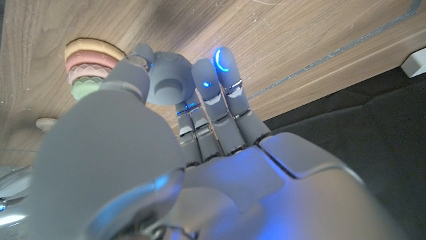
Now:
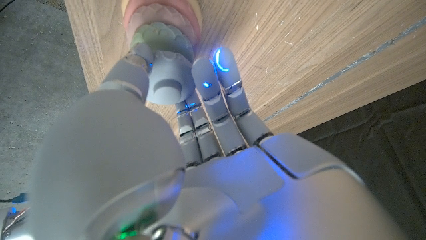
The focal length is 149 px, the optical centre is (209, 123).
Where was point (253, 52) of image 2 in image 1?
hidden
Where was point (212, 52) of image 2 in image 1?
hidden
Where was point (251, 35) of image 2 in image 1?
hidden
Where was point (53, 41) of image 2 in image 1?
out of view
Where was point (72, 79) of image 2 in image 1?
out of view
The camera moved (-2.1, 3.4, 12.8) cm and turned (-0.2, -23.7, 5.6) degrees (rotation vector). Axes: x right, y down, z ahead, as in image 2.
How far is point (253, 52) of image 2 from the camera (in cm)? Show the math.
Same point in image 1: hidden, so can't triangulate
Depth by eye ~ 24.7 cm
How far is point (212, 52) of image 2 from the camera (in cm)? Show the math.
Same point in image 1: hidden, so can't triangulate
Depth by eye ~ 23.9 cm
